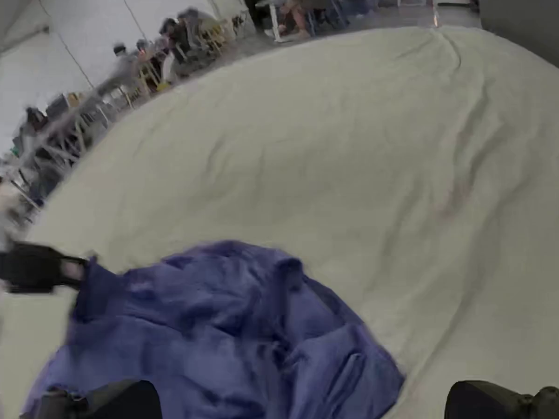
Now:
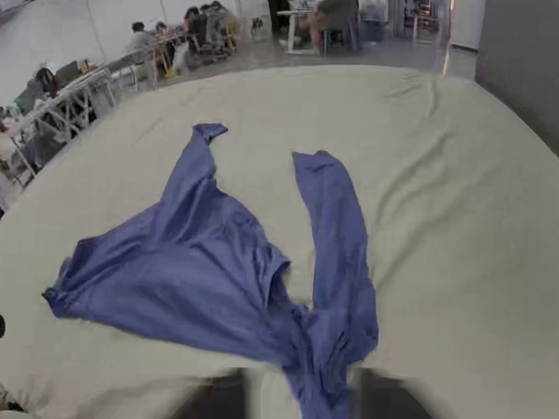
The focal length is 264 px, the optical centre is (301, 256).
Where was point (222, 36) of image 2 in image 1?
[206, 40]
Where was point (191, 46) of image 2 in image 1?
[176, 56]
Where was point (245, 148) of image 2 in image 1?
[259, 135]
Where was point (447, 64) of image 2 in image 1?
[437, 22]
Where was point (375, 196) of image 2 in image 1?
[439, 164]
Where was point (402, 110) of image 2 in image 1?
[427, 65]
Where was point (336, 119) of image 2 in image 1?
[358, 85]
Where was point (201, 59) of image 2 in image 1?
[190, 67]
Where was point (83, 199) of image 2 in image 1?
[86, 232]
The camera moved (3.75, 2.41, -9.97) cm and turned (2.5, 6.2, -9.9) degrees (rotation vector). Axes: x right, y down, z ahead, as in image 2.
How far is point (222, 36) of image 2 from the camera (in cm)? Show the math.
Match in image 1: (206, 40)
Lens distortion: too large to triangulate
Depth ≈ 359.0 cm
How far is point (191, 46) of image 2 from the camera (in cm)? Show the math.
Match in image 1: (176, 56)
Lens distortion: too large to triangulate
Depth ≈ 331.9 cm
